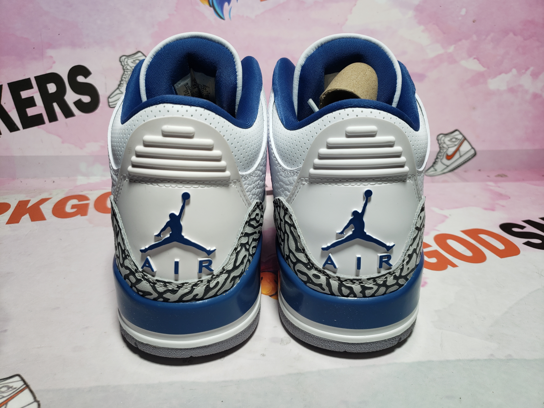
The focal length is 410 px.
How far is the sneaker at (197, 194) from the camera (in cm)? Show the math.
Opposite edges: (186, 32), (186, 356)
True span parallel to the image plane ≈ 25.9 cm
Span in pixels = 356 - 32 = 324 px
Depth = focal length * true span / span in pixels = 410 * 25.9 / 324 = 32.8 cm
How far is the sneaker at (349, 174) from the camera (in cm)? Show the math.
Opposite edges: (349, 32), (349, 352)
True span parallel to the image plane ≈ 25.8 cm
Span in pixels = 352 - 32 = 320 px
Depth = focal length * true span / span in pixels = 410 * 25.8 / 320 = 33.1 cm
